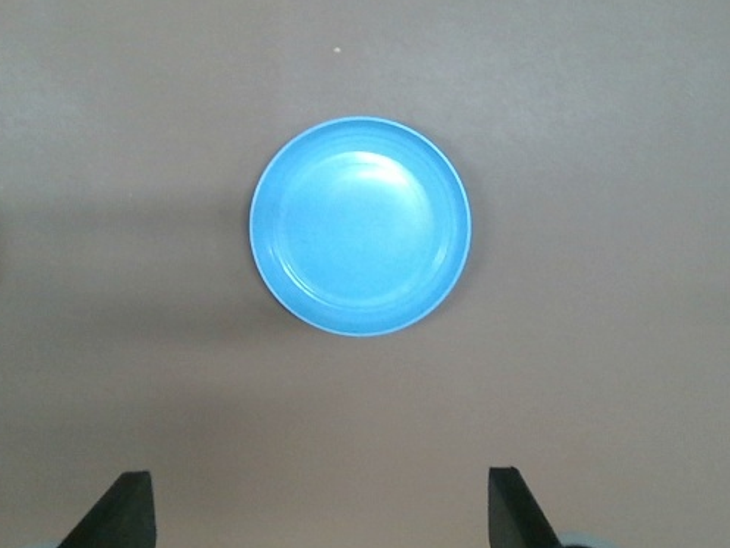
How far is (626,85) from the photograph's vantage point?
1.638 ft

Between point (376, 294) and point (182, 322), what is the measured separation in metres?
0.193

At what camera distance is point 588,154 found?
513 mm

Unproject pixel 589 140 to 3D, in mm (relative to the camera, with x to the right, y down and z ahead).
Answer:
(202, -120, 510)

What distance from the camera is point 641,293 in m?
0.540

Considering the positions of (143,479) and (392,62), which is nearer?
(143,479)

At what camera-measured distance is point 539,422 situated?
57.1 centimetres

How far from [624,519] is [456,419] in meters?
0.213

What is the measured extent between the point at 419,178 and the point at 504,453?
0.955 feet

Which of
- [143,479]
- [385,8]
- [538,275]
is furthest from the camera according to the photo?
[538,275]

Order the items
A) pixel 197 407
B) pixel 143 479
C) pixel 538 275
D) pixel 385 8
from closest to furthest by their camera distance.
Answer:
1. pixel 143 479
2. pixel 385 8
3. pixel 538 275
4. pixel 197 407

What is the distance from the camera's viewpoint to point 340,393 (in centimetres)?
56.8

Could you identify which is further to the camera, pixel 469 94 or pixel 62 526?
pixel 62 526

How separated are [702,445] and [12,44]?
763mm

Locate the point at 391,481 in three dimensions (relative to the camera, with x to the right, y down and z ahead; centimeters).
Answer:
(2.7, 21.4, 58.7)

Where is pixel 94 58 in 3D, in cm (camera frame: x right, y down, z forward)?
(-24.2, -19.4, 50.2)

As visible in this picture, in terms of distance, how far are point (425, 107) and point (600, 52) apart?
158 millimetres

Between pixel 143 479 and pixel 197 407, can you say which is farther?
pixel 197 407

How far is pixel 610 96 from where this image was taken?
501mm

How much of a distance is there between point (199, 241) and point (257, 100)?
14.2 centimetres

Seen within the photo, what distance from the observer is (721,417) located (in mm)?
567

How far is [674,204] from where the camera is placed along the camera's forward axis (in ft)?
1.711

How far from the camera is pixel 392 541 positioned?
60.2 centimetres
